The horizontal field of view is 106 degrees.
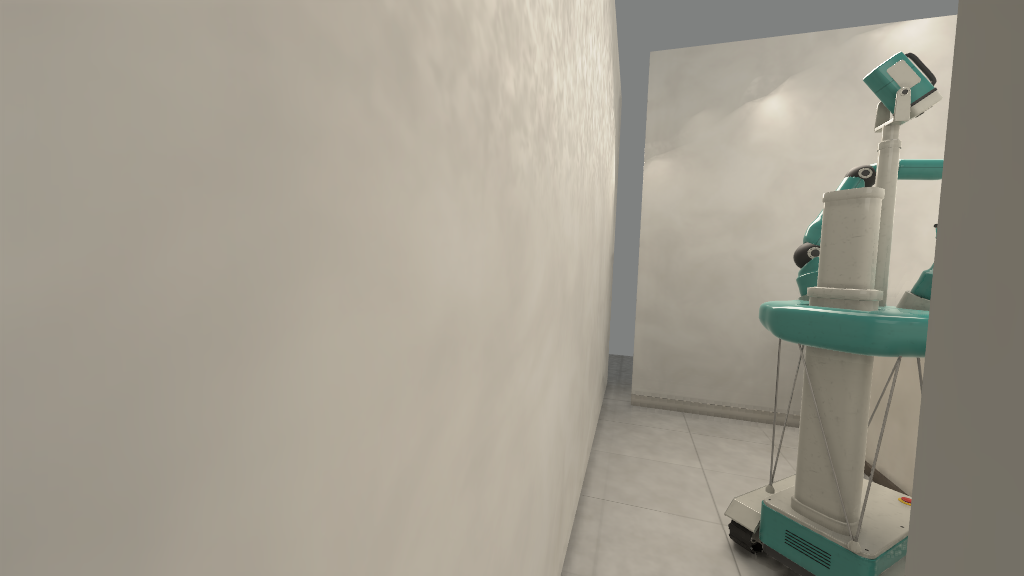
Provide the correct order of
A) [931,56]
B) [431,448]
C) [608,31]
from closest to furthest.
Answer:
[431,448]
[608,31]
[931,56]

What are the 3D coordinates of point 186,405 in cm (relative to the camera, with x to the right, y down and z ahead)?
(-13.3, 4.8, 15.8)

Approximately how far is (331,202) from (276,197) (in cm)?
3.7

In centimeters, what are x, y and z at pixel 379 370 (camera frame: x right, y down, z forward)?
(-9.5, 5.9, 28.0)

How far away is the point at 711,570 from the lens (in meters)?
1.274

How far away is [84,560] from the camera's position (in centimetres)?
13.1

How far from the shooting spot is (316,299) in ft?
0.724

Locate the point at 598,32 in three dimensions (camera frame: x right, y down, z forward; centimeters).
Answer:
(32.0, -94.5, 143.9)

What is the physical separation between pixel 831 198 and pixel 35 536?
5.189ft

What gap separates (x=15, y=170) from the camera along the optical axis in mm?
112

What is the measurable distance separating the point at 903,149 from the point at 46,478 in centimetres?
341.8

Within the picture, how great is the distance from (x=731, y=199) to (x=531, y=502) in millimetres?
2522

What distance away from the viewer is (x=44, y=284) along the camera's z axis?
11.8 cm

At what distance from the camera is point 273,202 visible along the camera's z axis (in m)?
0.191

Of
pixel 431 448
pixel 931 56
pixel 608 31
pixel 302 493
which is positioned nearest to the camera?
pixel 302 493

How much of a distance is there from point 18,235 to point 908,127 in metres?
3.443

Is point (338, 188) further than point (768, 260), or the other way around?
point (768, 260)

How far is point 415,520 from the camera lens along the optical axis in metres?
0.340

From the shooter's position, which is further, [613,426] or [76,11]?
[613,426]

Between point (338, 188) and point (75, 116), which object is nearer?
point (75, 116)

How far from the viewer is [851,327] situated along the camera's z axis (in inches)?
41.91

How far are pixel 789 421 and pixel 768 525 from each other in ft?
5.175

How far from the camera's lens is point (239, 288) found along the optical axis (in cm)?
17.7
